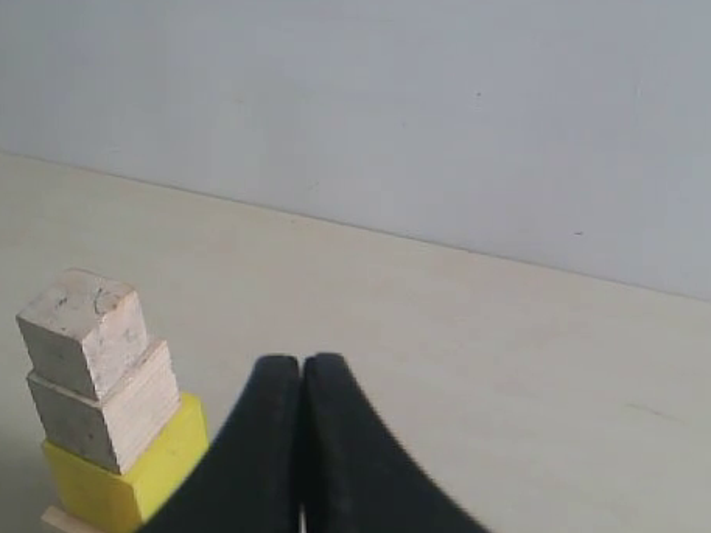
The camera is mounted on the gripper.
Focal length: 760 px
Query: Is the cube near <84, 336> broader than 3 centimeters? Return a boolean.
Result: True
Query: Centring the cube near <84, 336> horizontally in the frame: does it need to travel right or left?
Result: Right.
